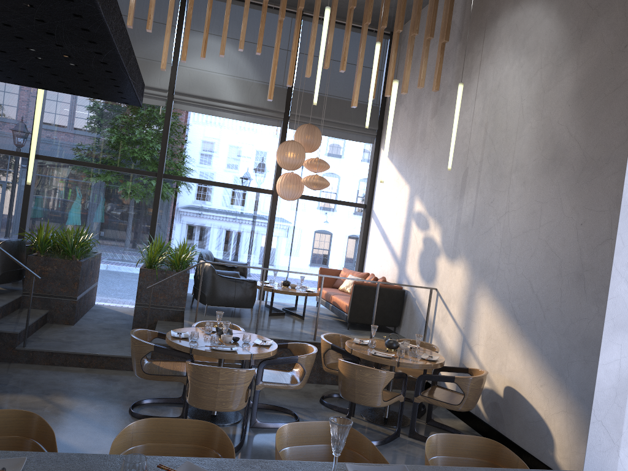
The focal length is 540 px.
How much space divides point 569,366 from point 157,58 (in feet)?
26.2

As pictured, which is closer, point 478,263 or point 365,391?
point 365,391

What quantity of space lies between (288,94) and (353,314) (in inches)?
170

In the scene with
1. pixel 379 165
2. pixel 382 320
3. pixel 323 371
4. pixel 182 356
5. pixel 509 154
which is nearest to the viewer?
pixel 182 356

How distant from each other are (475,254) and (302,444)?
4491 mm

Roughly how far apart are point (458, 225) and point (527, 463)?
2969mm

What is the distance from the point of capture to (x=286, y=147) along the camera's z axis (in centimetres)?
846

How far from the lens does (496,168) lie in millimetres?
6309

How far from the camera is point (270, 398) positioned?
6145 millimetres

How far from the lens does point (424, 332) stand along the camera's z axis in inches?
298

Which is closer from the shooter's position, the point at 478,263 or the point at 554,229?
the point at 554,229

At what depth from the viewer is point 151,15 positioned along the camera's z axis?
6738 millimetres

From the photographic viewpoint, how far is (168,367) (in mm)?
5306

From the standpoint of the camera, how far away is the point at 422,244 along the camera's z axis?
800 cm

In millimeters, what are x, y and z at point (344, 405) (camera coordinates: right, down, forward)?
(357, 1955, 6271)

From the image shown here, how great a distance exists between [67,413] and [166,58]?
427cm

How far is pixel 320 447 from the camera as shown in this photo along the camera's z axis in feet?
8.46

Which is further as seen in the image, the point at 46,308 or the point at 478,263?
the point at 46,308

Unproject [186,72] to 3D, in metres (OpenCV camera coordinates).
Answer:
(-2.23, -2.87, 9.53)

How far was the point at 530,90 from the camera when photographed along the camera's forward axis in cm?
586

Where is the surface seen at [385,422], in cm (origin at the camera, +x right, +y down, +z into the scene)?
(76, 200, 581)

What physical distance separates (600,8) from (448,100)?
9.47 feet

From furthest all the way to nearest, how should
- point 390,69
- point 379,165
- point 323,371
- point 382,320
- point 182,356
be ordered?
point 379,165
point 382,320
point 390,69
point 323,371
point 182,356
